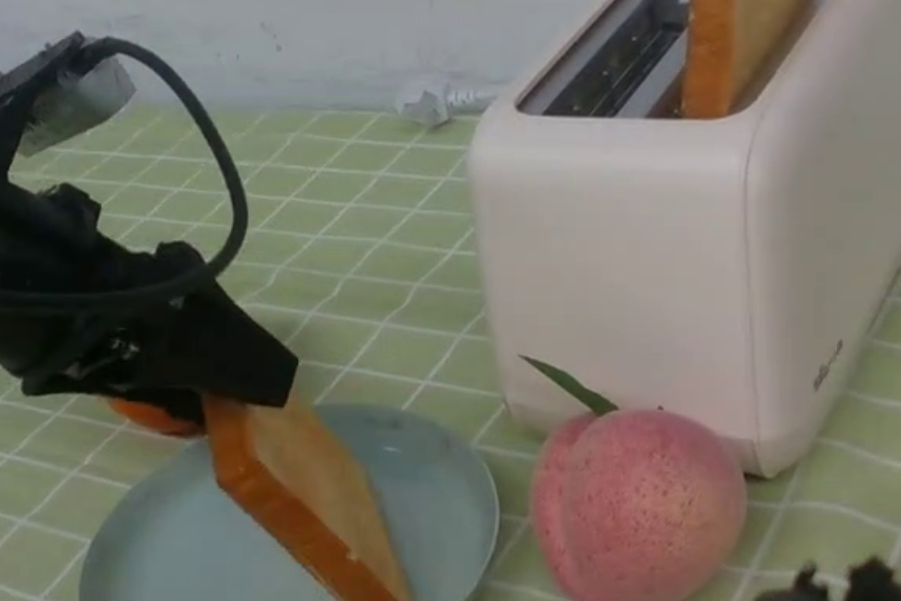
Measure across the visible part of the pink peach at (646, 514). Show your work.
Real size ≈ 7.7 cm
Opposite edges: (531, 514), (745, 514)
Apparent size = 745 − 531 = 214 px
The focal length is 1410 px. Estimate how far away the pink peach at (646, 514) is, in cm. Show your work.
Distance from the camera = focal length × real size ÷ apparent size = 1410 × 7.7 ÷ 214 = 50.7 cm
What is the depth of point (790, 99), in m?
0.512
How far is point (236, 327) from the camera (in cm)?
52.6
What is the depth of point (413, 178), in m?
0.918
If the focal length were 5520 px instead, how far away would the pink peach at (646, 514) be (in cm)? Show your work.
Distance from the camera = focal length × real size ÷ apparent size = 5520 × 7.7 ÷ 214 = 198.6 cm
